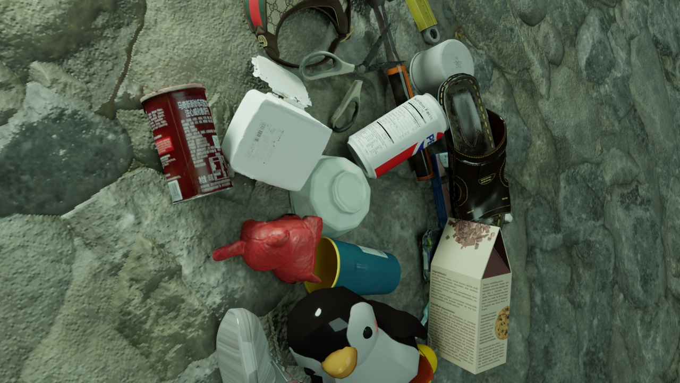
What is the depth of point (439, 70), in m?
0.767
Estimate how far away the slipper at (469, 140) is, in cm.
74.0
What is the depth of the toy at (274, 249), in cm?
58.8
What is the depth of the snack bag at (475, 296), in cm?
72.8
